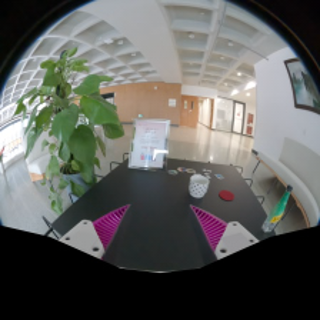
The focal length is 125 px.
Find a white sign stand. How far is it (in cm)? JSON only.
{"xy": [149, 142], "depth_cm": 79.9}
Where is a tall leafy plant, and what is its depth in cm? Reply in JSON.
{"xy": [69, 114], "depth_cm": 42.2}
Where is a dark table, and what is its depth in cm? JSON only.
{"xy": [150, 207], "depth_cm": 47.8}
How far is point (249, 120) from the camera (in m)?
6.630
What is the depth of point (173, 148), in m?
2.968
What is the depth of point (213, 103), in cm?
685.3
